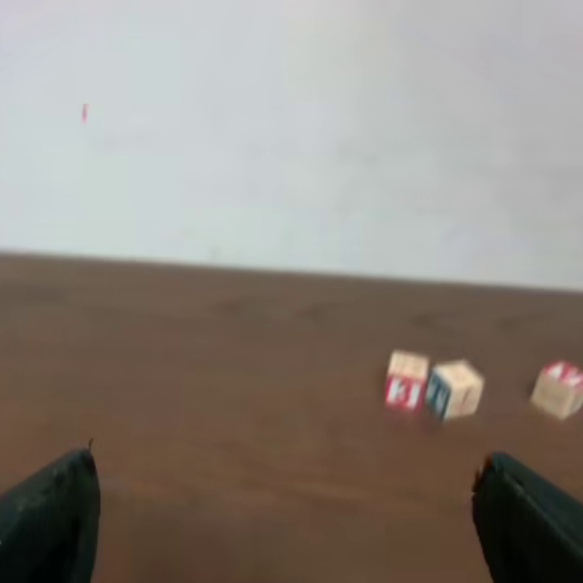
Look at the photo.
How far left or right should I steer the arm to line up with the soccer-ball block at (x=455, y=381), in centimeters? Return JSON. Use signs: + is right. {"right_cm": 12.7}
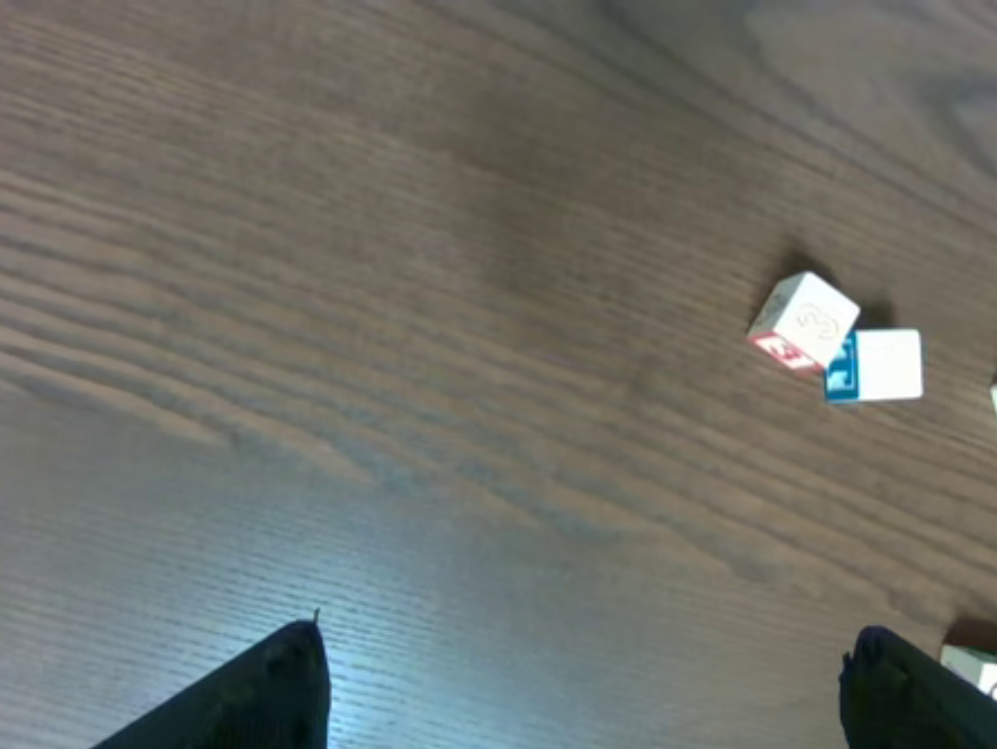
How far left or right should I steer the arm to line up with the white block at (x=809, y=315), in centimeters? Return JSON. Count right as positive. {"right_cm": 9.4}
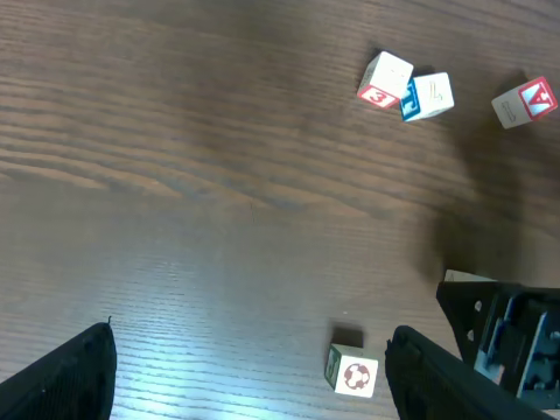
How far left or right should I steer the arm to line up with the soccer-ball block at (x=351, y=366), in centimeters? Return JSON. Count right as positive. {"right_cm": 7.6}
